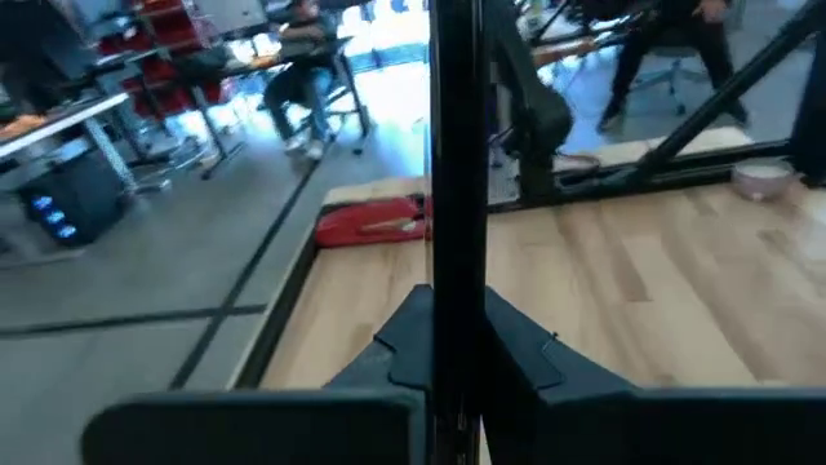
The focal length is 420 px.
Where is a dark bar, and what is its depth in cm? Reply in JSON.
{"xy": [460, 58], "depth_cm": 7.4}
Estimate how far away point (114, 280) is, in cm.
252.6
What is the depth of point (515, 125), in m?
0.618
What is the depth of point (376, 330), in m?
0.518
